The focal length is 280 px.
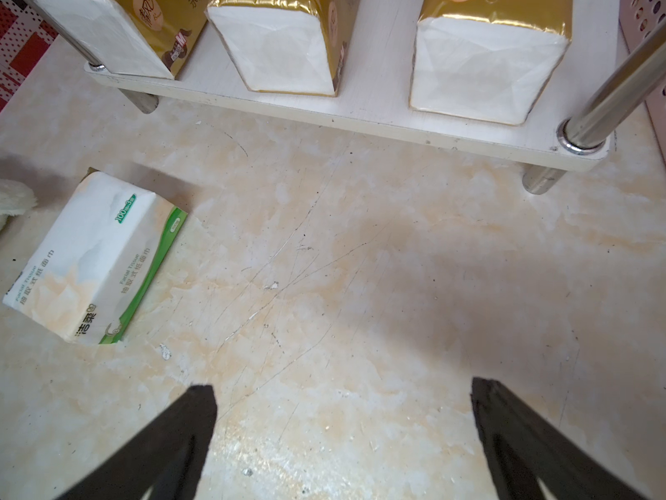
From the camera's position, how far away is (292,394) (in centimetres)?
24.6

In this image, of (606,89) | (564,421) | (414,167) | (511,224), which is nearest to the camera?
(606,89)

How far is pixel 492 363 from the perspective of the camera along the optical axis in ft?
0.743

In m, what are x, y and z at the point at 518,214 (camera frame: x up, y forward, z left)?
(0.031, 0.256, -0.173)

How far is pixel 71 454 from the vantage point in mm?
263

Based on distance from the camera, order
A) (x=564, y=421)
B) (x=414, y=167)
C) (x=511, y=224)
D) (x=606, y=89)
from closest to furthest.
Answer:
(x=606, y=89)
(x=564, y=421)
(x=511, y=224)
(x=414, y=167)

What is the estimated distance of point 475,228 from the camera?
0.259 m

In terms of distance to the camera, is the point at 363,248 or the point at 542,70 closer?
the point at 542,70

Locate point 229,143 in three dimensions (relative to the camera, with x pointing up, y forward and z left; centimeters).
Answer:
(11.9, 33.6, 12.2)

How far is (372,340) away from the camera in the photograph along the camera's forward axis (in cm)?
24.7

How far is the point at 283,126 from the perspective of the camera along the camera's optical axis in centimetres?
33.0

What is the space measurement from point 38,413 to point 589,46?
1.891 feet

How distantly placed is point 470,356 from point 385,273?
9.4 centimetres

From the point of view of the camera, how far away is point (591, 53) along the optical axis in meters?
0.217

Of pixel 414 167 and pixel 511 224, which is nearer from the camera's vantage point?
pixel 511 224

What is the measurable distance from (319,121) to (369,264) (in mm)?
131

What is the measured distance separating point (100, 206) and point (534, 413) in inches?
13.38

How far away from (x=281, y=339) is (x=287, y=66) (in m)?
0.216

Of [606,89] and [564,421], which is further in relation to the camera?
[564,421]

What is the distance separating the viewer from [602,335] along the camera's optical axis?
21.9 cm

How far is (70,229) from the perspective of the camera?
0.863 ft

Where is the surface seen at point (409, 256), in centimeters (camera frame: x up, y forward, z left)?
(-0.5, 26.2, -7.3)

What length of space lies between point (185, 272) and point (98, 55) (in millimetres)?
212
